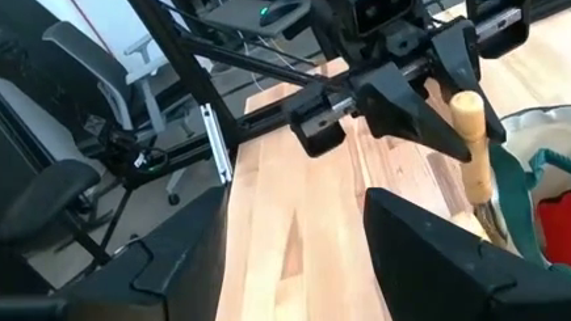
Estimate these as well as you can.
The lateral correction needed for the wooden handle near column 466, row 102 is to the right.
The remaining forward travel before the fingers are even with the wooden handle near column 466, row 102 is 13.1 cm.
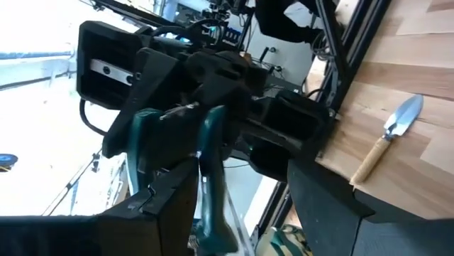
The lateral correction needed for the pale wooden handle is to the right.
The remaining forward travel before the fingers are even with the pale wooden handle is 25.3 cm.
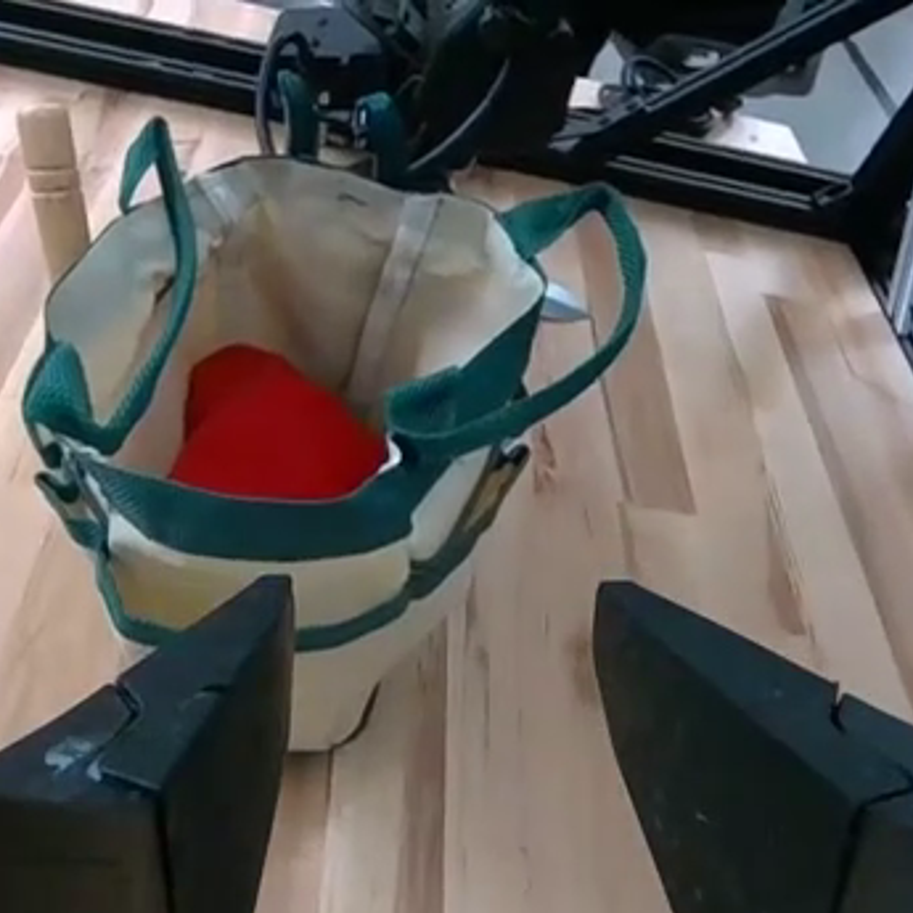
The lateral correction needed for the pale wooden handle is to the left.
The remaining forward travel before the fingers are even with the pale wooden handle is 20.3 cm.
